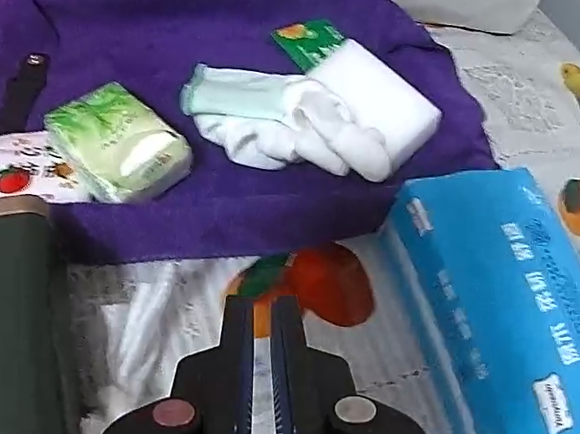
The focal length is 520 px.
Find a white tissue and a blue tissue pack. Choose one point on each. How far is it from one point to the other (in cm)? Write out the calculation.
White tissue: pixel (380, 99), depth ~ 30.4 cm
Blue tissue pack: pixel (524, 355), depth ~ 19.5 cm
Offset across the image ~ 13.4 cm
Depth offset = 30.4 - 19.5 = 10.9 cm
Distance = sqrt(offset across the image**2 + depth offset**2) = sqrt(13.4**2 + 10.9**2) = 17.3 cm
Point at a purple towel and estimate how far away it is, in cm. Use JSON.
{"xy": [142, 38], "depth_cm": 37.0}
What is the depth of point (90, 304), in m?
0.246
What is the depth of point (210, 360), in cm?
9.4
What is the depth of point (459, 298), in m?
0.216
